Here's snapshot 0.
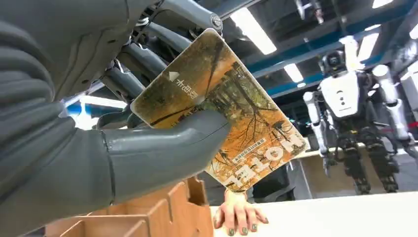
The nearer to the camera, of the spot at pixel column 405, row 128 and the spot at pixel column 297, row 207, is the spot at pixel column 297, row 207.
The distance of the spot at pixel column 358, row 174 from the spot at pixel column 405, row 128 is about 1.4ft.
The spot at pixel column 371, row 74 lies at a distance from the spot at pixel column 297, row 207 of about 4.3ft.
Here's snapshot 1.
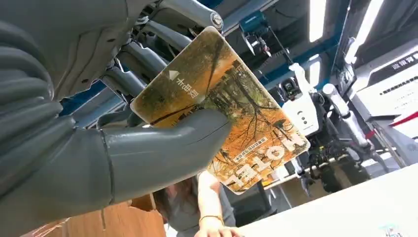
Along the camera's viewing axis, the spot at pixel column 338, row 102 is 4.5ft out.
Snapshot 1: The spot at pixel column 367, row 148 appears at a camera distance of 4.4ft.
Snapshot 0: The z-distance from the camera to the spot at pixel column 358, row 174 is 4.7ft.
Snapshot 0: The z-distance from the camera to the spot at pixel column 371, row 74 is 4.4ft.
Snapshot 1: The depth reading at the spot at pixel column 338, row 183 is 4.7ft.
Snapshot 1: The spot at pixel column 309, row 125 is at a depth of 4.8ft.
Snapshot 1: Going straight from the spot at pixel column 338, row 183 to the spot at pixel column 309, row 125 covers 1.4ft.
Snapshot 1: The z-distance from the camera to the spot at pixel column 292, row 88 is 5.3ft.
